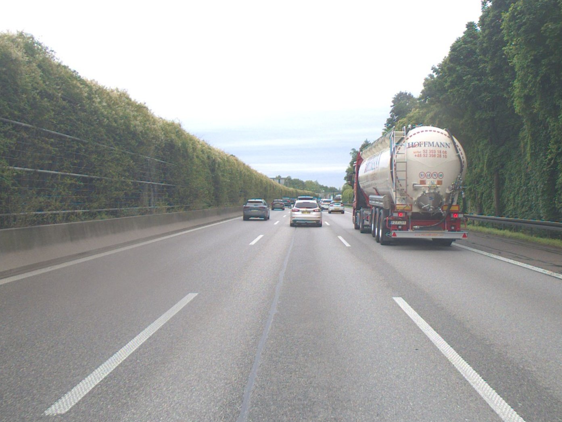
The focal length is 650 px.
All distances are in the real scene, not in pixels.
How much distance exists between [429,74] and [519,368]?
37.9 metres

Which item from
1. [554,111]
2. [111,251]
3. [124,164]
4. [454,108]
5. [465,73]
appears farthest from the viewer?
[454,108]

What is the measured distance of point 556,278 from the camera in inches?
509

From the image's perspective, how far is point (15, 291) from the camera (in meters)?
10.7

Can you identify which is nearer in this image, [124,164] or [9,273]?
[9,273]

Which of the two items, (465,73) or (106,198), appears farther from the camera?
(465,73)

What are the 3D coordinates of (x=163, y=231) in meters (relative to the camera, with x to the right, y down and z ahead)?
(-4.73, 0.78, 26.69)

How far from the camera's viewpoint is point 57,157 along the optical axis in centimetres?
1787

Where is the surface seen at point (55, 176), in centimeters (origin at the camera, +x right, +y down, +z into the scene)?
(-609, -89, 1809)

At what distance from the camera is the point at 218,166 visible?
148 ft

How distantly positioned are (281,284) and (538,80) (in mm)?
16899

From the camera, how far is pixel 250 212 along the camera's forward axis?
45195 mm

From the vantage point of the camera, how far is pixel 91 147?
2019 cm

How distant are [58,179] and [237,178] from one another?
40899 mm

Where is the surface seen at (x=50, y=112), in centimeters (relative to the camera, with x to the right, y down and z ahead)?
(-600, -245, 1735)

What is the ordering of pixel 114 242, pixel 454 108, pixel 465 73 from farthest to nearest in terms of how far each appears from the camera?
pixel 454 108 → pixel 465 73 → pixel 114 242

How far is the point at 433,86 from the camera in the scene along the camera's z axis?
40551 mm

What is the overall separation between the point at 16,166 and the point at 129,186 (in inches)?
379

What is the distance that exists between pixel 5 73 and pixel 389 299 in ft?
31.0

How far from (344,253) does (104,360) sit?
12.7 m

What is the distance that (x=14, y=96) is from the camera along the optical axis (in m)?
14.4

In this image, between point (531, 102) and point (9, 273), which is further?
point (531, 102)

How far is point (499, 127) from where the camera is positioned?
38128 millimetres
